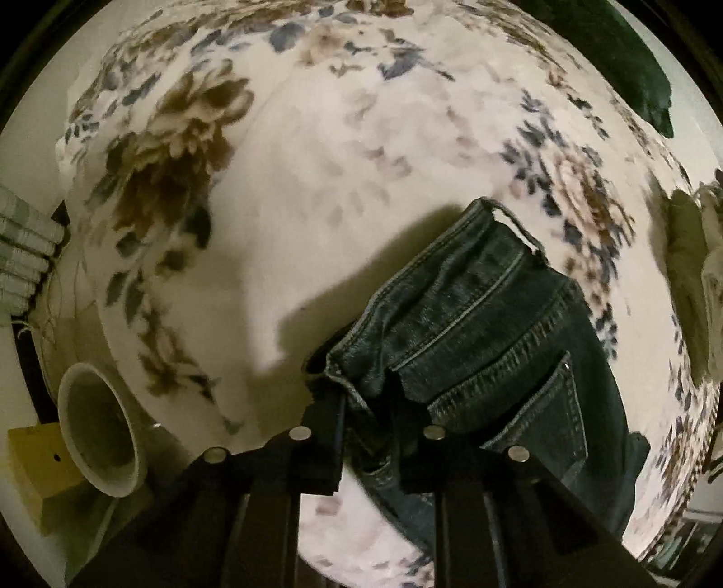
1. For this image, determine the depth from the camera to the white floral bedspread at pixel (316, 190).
Looks like 146 millimetres.
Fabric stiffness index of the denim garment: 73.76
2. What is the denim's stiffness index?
The denim garment's fabric stiffness index is 73.76.
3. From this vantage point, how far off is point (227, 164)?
Point (227, 164) sits about 150 millimetres away.
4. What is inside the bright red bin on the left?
The bin is whitish, not red, and looks empty.
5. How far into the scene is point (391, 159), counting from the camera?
Close to 151 millimetres.
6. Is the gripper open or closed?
The gripper is partly open, with a gap between its two jaws.
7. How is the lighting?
The lighting is dim and a bit uneven, with dark corners and soft shadows.
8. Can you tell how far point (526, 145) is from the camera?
Around 171 millimetres.
